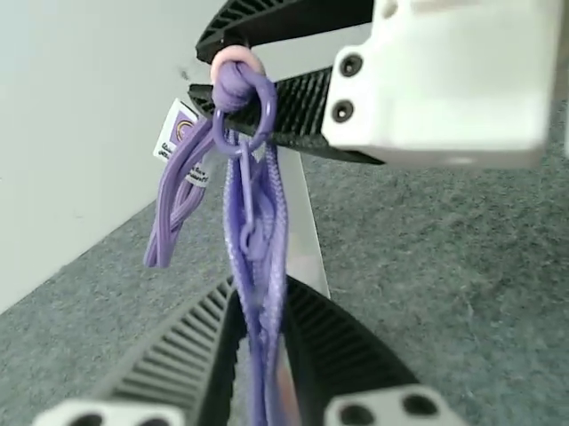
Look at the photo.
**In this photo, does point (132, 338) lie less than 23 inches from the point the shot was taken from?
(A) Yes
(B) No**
A

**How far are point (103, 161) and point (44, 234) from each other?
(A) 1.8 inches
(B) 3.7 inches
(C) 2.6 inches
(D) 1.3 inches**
B

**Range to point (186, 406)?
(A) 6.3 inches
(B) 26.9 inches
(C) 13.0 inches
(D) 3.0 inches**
D

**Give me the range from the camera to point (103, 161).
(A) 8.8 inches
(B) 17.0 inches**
B

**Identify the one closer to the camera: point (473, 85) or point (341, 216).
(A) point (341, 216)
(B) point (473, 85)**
B

